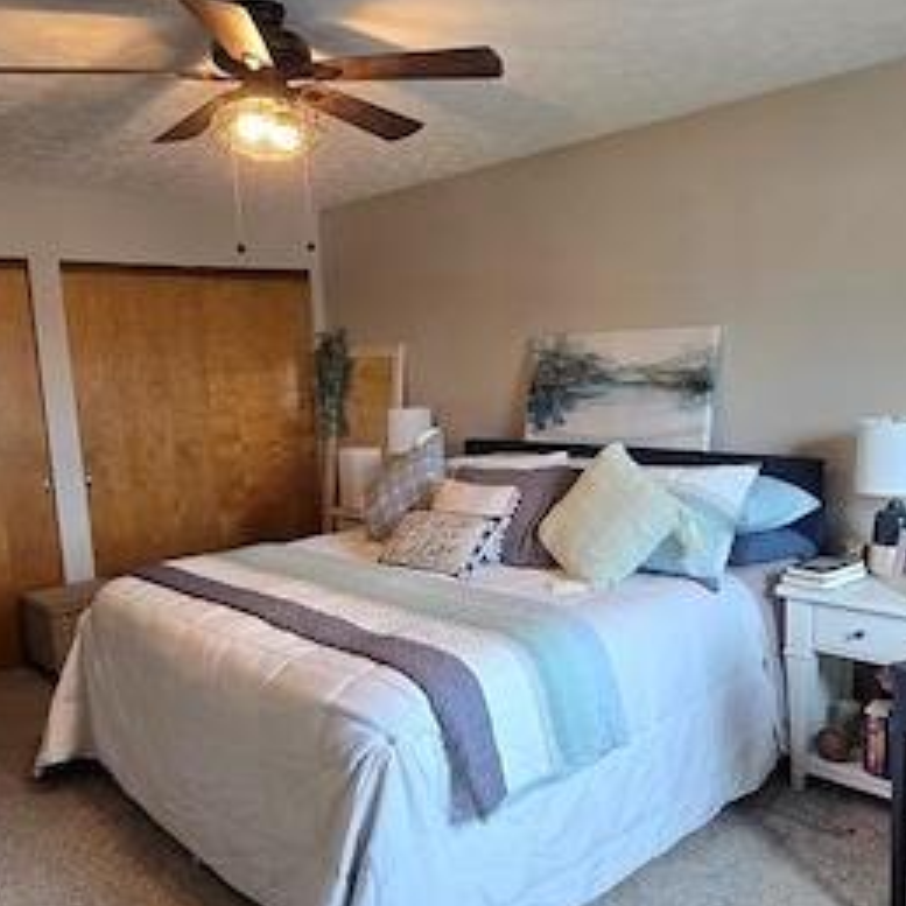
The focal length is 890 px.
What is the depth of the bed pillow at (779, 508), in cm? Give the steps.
Edge pixels: (741, 508), (820, 508)
Actual span ≈ 28.3 cm
Span in pixels = 820 - 741 = 79 px
Depth = focal length * actual span / span in pixels = 890 * 28.3 / 79 = 318.8 cm
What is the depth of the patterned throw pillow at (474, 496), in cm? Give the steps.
Edge pixels: (433, 492), (518, 503)
Actual span ≈ 32.5 cm
Span in pixels = sqrt((518 - 433)^2 + (503 - 492)^2) = 86 px
Depth = focal length * actual span / span in pixels = 890 * 32.5 / 86 = 336.3 cm
